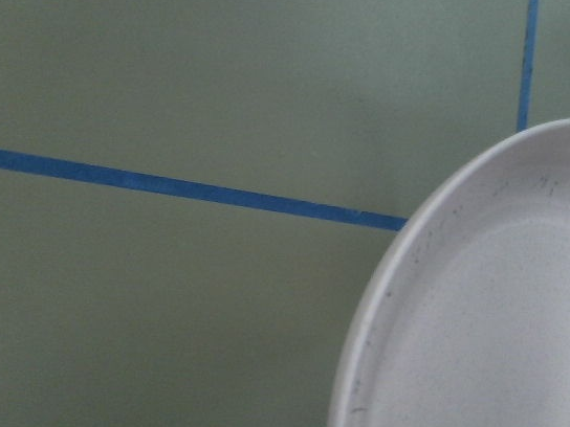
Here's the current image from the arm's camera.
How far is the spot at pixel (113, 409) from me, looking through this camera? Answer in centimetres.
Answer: Depth: 28.0 cm.
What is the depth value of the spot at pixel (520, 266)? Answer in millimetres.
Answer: The camera is 205 mm from the spot at pixel (520, 266).
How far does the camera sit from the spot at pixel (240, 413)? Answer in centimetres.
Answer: It's about 30.4 cm away.
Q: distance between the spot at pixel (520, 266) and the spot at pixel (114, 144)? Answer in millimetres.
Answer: Looks like 220 mm.
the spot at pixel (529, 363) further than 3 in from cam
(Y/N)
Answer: Y.
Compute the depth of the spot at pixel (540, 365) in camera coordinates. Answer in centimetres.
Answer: About 20.5 cm from the camera.
